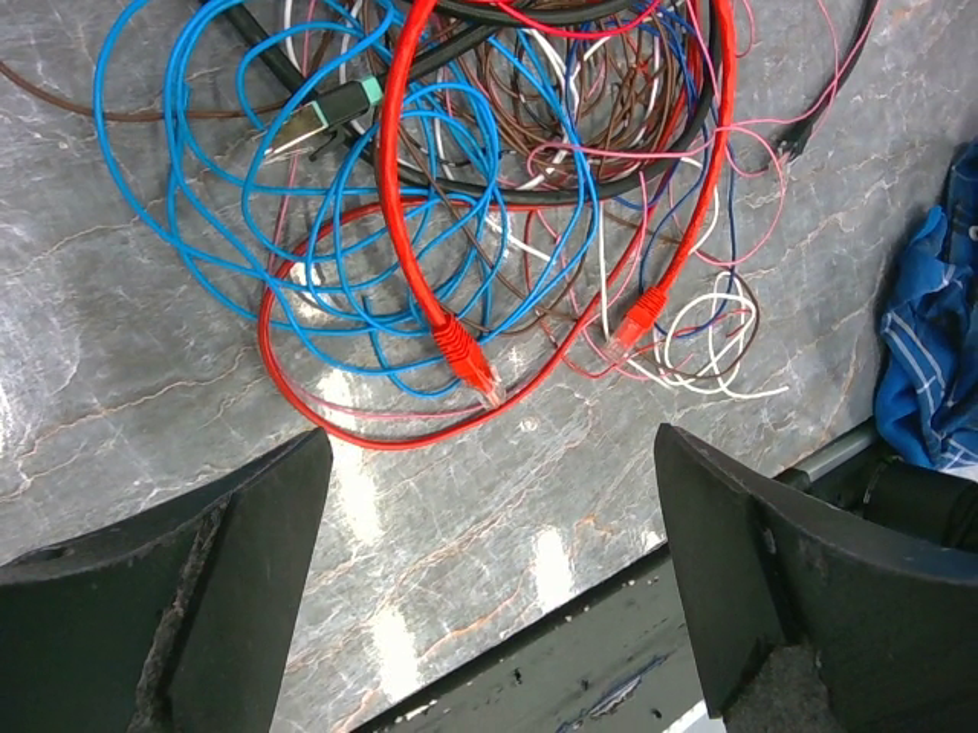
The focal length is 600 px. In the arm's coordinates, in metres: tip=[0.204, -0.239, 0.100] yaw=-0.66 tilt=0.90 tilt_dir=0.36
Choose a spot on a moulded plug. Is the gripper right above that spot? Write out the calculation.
Moulded plug: pixel (460, 350)
Where the gripper would land: (361, 390)
Gap right in the image ≈ 0.032 m
Gap up in the image ≈ 0.015 m
Image right, in the arm's axes = (cos(yaw), sin(yaw)) = (cos(-0.66), sin(-0.66)) = (0.790, -0.613)
Image up, in the arm's axes = (-sin(yaw), cos(yaw)) = (0.613, 0.790)
Move = gap right × image right + gap up × image up = 0.032 × (0.790, -0.613) + 0.015 × (0.613, 0.790) = (0.034, -0.008) m
Goal = tip + move = (0.204, -0.239) + (0.034, -0.008) = (0.238, -0.247) m
Length of the move = √(0.034² + (-0.008)²) = 0.035 m
Lined up (within 0.02 m)? 0.035 ≥ 0.02, so no
